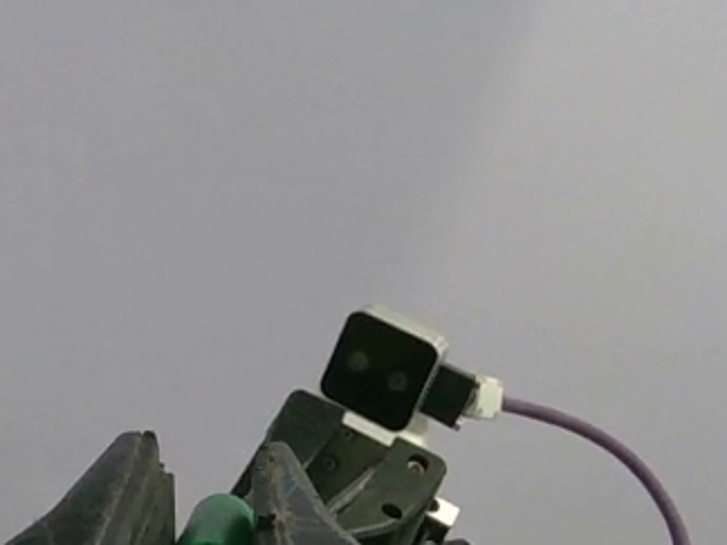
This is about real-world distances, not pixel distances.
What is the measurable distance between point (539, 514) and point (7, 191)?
0.556 m

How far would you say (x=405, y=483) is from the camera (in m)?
0.354

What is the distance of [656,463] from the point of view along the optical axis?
33.58 inches

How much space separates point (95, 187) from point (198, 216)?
0.099 meters

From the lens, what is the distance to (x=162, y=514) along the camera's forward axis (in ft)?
0.397

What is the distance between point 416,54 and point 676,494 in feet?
1.446

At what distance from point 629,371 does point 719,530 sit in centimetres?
15.3

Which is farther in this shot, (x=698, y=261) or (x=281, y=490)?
(x=698, y=261)

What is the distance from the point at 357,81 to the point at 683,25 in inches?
11.20

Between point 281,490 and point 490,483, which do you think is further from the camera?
point 490,483

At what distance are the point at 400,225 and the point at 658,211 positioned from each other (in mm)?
221

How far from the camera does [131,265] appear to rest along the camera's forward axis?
0.859 m

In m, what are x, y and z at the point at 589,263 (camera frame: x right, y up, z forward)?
(0.191, 0.006, 0.872)

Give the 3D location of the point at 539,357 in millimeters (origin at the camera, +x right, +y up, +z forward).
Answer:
(149, -75, 861)

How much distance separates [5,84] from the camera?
34.52 inches

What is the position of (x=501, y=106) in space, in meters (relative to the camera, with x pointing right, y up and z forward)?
(0.117, 0.143, 0.884)

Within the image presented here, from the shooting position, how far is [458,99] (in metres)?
0.883

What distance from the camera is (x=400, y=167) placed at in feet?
2.869

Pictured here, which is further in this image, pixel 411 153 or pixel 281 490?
pixel 411 153

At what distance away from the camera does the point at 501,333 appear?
2.828 ft

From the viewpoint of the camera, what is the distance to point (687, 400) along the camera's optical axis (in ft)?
2.824
